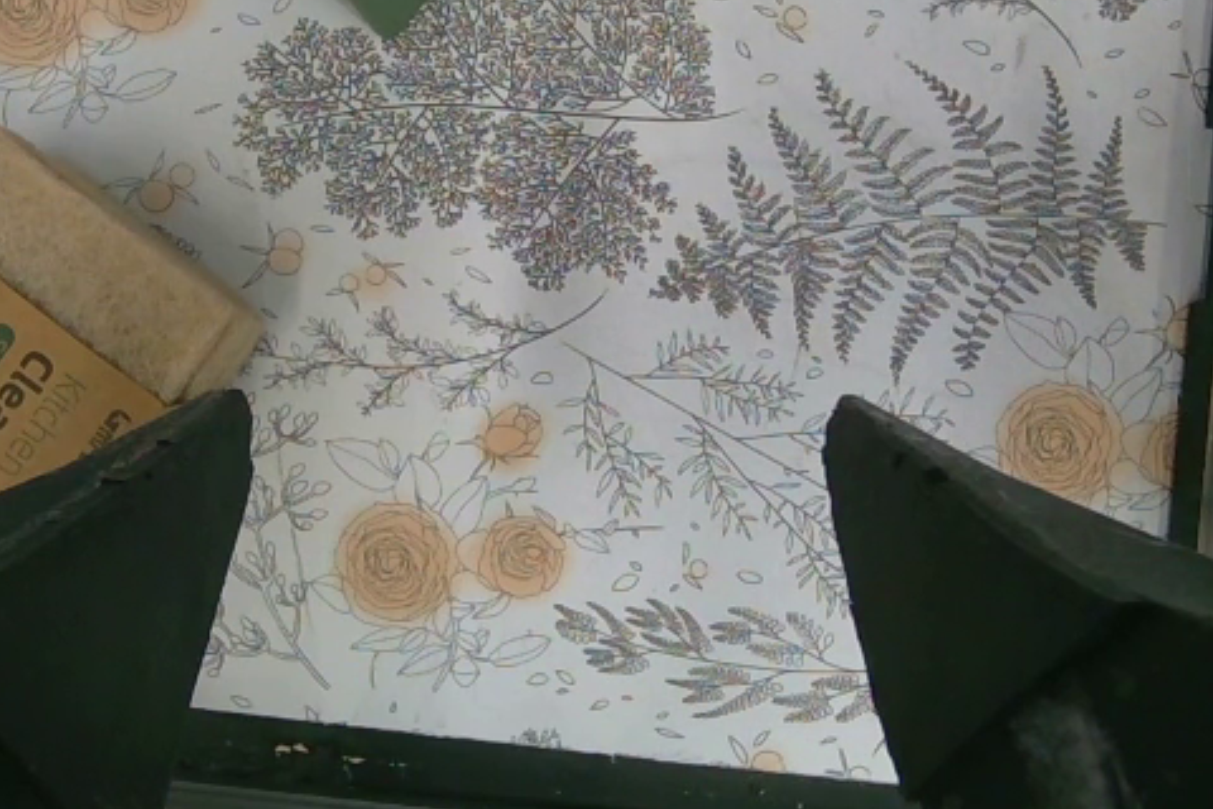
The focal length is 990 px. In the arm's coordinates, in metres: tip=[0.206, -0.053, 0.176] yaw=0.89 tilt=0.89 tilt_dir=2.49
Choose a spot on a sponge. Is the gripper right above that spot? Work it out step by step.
Sponge: at (26, 216)
Where the gripper would land: (551, 361)
Gap right in the image ≈ -0.145 m
Gap up in the image ≈ 0.039 m
Image right, in the arm's axes = (cos(yaw), sin(yaw)) = (cos(0.89), sin(0.89)) = (0.629, 0.777)
Image up, in the arm's axes = (-sin(yaw), cos(yaw)) = (-0.777, 0.629)
Move = gap right × image right + gap up × image up = -0.145 × (0.629, 0.777) + 0.039 × (-0.777, 0.629) = (-0.122, -0.088) m
Goal = tip + move = (0.206, -0.053) + (-0.122, -0.088) = (0.084, -0.141) m
Distance to move = √((-0.122)² + (-0.088)²) = 0.150 m
Lined up (within 0.02 m)? 0.150 ≥ 0.02, so no
